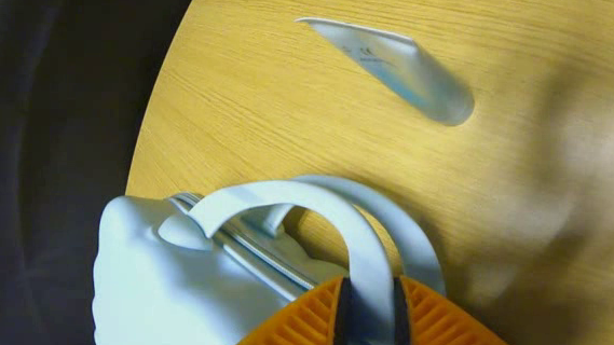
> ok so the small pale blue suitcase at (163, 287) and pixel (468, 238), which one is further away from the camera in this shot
pixel (468, 238)
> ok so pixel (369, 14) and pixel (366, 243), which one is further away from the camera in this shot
pixel (369, 14)
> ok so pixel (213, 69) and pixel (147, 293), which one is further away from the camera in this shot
pixel (213, 69)
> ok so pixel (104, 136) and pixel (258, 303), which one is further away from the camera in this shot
pixel (104, 136)
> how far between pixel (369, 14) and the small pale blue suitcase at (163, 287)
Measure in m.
0.245
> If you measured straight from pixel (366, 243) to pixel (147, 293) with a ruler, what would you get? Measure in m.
0.105
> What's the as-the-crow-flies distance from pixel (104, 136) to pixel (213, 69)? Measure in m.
0.263
